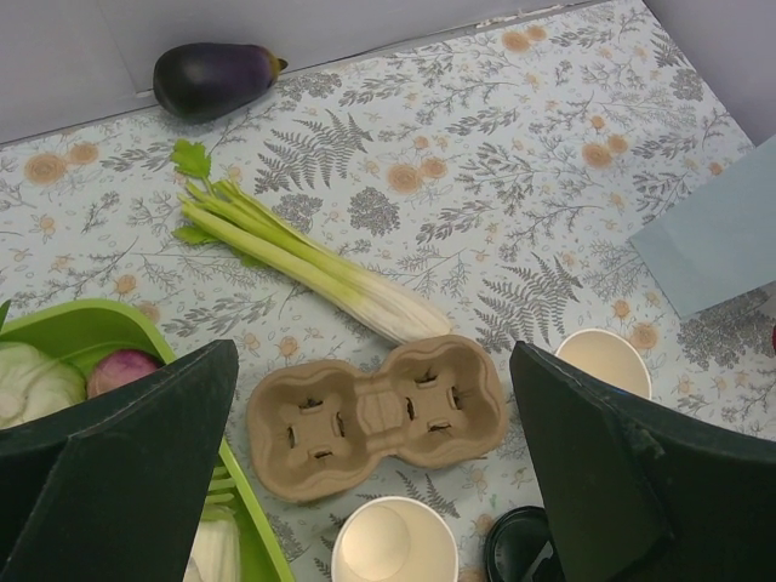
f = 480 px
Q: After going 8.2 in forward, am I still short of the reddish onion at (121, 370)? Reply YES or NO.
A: NO
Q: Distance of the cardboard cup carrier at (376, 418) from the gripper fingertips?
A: 10 in in a straight line.
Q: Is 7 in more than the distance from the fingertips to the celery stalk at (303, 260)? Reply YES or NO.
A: NO
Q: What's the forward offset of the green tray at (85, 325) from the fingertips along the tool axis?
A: 6 in in the pointing direction.
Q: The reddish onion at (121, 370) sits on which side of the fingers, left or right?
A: I'm going with left.
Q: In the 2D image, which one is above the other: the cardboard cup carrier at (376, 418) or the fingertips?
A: The fingertips appear above the cardboard cup carrier at (376, 418) in the 2D image.
